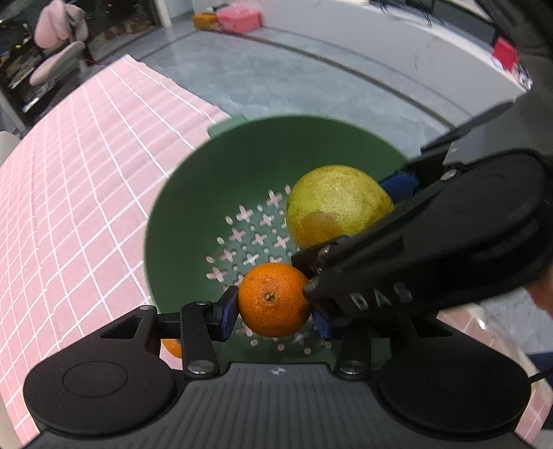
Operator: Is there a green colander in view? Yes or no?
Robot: yes
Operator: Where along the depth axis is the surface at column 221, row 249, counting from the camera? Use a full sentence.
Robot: The z-distance from the camera to the surface at column 221, row 249 is 221 millimeters.
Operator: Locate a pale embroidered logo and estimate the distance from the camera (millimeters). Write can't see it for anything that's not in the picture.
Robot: can't see it
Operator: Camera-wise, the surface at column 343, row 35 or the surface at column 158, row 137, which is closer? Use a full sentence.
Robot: Of the surface at column 343, row 35 and the surface at column 158, row 137, the one in front from the camera's view is the surface at column 158, row 137.
